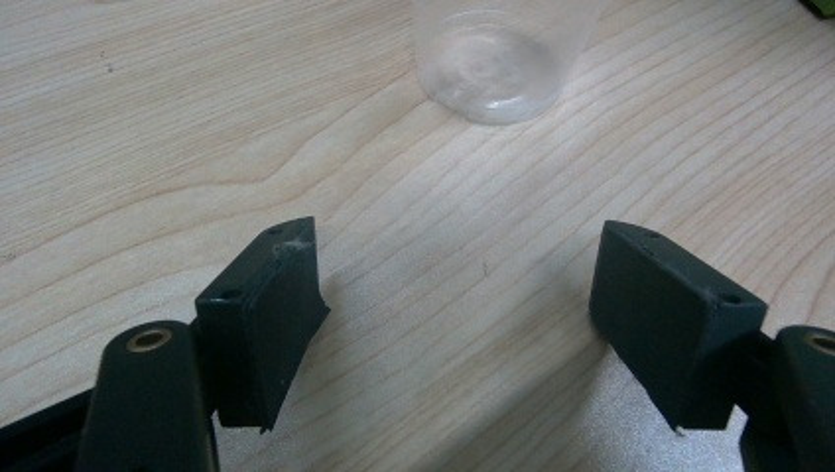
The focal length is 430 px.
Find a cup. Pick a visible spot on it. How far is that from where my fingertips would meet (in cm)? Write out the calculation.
Where the fingertips would meet: pixel (454, 264), depth ~ 11.4 cm
Cup: pixel (497, 46), depth ~ 11.8 cm
Ahead = object depth - fingertip depth = 11.8 - 11.4 = 0.4 cm
Right of the fingertips ~ 1.2 cm
Down from the fingertips ~ -6.0 cm
Total distance = sqrt(ahead**2 + right**2 + down**2) = sqrt(0.4**2 + 1.2**2 + (-6.0)**2) = 6.1 cm
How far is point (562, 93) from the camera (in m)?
0.14
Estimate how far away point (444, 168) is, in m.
0.12
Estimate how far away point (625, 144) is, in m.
0.13
